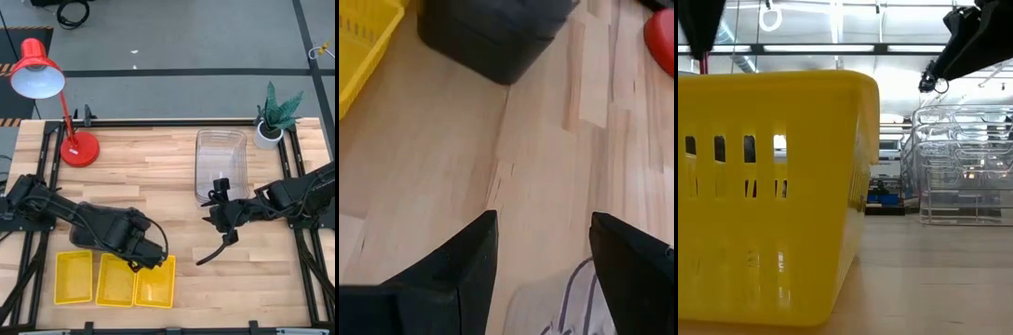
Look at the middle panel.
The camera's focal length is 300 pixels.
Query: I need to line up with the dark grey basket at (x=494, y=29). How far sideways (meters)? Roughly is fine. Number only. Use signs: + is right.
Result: -0.03
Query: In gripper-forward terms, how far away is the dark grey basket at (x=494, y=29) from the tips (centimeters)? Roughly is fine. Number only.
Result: 21
